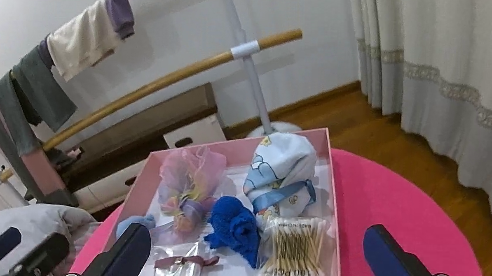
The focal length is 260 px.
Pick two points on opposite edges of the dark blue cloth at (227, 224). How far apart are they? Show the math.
True size ~ 5.9 cm
Endpoints: (209, 216), (260, 240)
Apparent size = sqrt((260 - 209)**2 + (240 - 216)**2) = 56 px
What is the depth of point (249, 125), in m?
1.657
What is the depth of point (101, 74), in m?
1.196
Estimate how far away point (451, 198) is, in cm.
88.3
